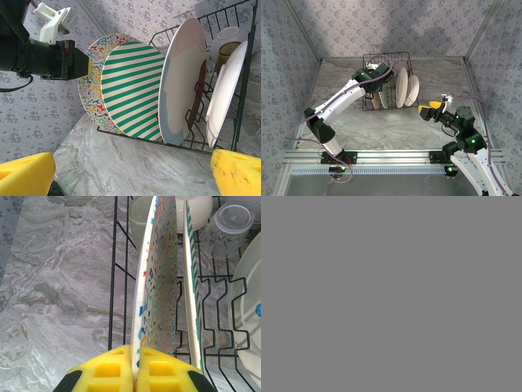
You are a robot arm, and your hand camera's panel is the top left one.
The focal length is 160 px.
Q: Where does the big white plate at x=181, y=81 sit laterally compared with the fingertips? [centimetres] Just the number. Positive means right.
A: 9.4
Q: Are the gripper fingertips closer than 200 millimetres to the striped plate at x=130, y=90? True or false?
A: false
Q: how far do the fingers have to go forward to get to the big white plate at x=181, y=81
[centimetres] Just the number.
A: 21.0
